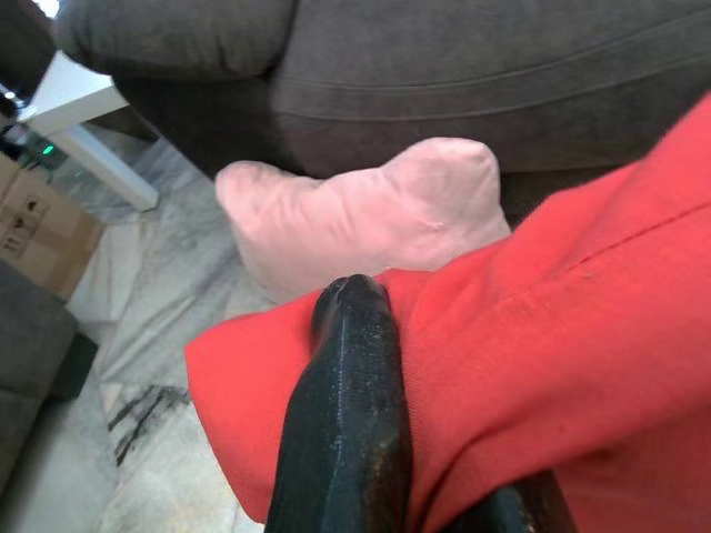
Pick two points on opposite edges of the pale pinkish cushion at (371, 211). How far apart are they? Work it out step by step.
Physical span ≈ 36.7 cm
Edge pixels: (236, 236), (499, 188)
Span in pixels = √((499 - 236)² + (236 - 188)²) = 267 px
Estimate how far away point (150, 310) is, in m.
0.983
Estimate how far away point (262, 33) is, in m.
0.501
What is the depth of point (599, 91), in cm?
44.8
